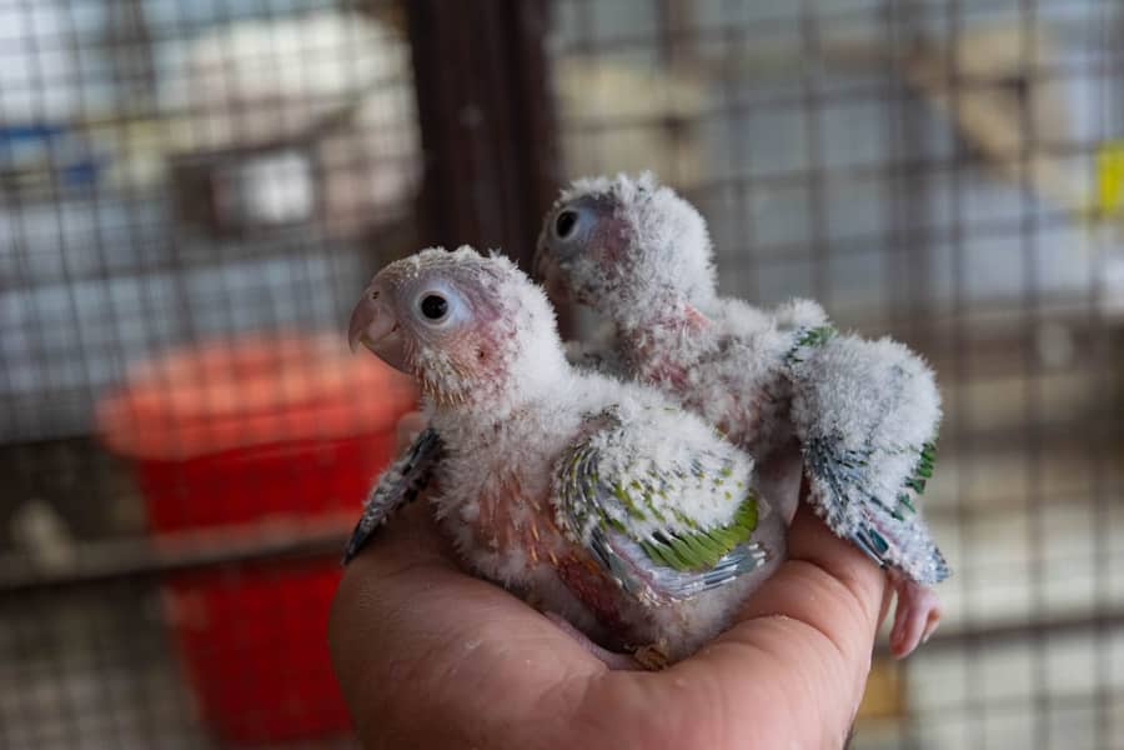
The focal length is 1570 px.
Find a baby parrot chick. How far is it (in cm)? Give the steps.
Pixel: (761, 373)
Endpoints: (562, 193), (948, 571)
Apparent size = √((948 - 562)² + (571 - 193)²) = 540 px
Actual size ≈ 9.6 cm
Distance = focal length × actual size / apparent size = 1570 × 9.6 / 540 = 27.9 cm
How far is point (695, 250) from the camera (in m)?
0.28
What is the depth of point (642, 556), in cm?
25.0
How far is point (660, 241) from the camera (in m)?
0.28
